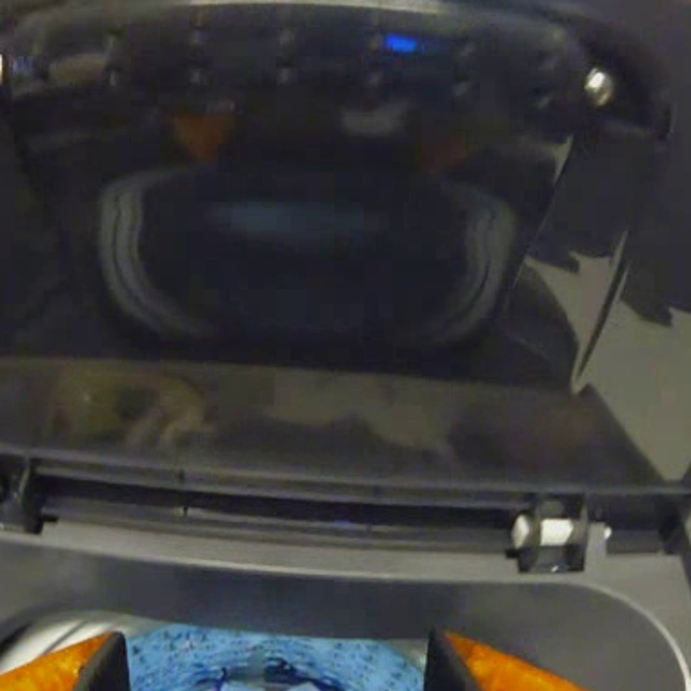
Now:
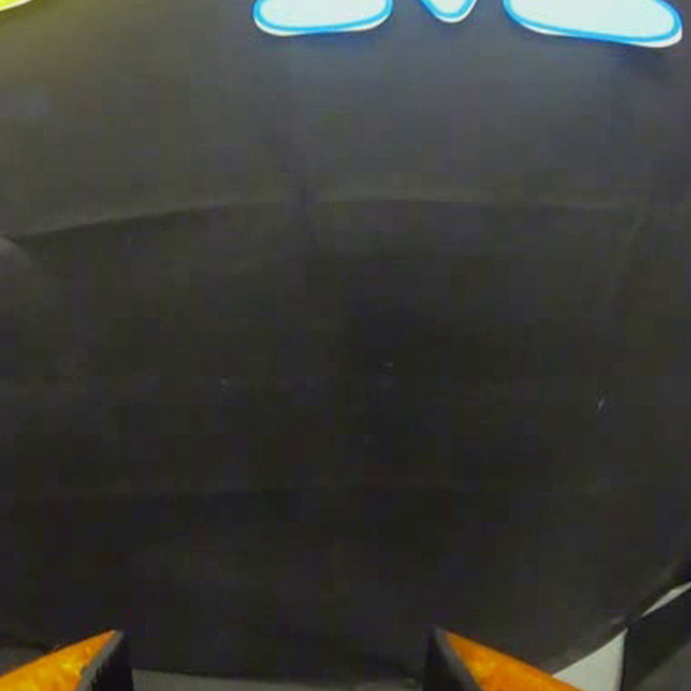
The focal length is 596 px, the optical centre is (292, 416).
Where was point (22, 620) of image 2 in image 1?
out of view
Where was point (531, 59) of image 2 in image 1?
out of view
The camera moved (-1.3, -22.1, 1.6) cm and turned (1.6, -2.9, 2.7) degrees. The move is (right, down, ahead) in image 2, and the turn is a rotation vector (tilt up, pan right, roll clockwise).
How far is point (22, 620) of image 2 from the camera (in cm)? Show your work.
In image 1: out of view, so can't triangulate
Estimated depth ≈ 91.4 cm
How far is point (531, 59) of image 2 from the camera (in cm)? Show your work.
In image 1: out of view, so can't triangulate
Estimated depth ≈ 36.1 cm
